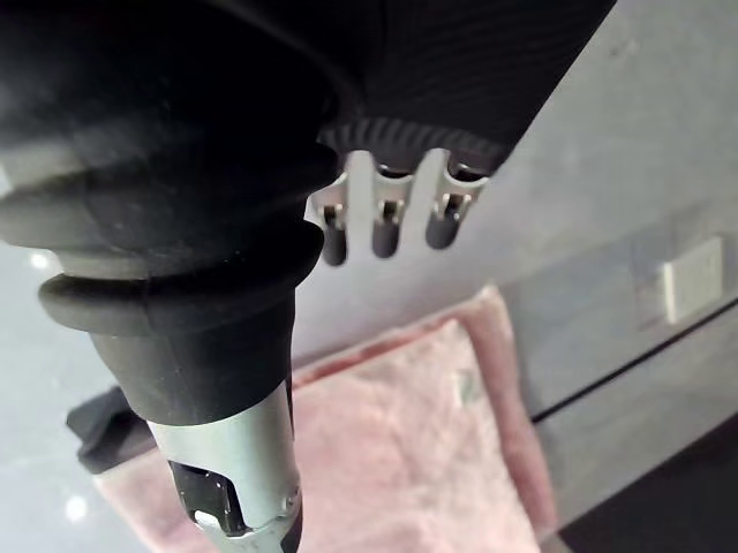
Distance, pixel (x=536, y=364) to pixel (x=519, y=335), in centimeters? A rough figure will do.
I get 4 cm.
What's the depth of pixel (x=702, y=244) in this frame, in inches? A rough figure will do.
It's about 15 in away.
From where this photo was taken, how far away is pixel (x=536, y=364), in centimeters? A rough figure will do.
About 35 cm from the camera.
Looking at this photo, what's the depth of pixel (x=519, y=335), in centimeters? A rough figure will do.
Pixel (x=519, y=335) sits about 34 cm away.
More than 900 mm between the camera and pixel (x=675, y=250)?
nope
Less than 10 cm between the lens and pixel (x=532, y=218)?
nope
